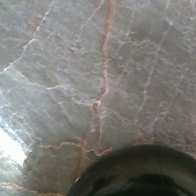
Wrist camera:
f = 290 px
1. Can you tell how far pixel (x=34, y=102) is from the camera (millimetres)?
Approximately 92 mm.
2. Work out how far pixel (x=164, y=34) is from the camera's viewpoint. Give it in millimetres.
I'd estimate 82 mm.
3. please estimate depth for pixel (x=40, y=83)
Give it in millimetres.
Roughly 91 mm.
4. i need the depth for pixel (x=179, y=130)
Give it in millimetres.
About 85 mm.
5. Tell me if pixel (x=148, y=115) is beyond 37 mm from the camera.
Yep.
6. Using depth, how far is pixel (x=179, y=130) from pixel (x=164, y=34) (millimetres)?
approx 29 mm
